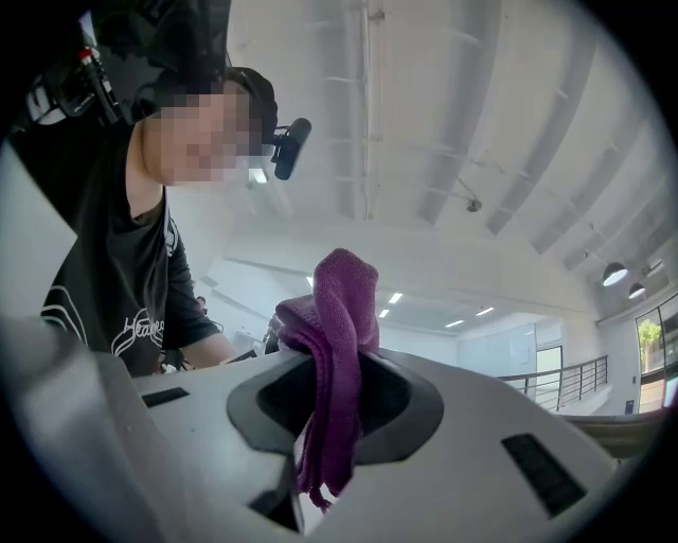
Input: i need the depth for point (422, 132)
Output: About 1.6m.
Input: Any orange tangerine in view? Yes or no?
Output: No.
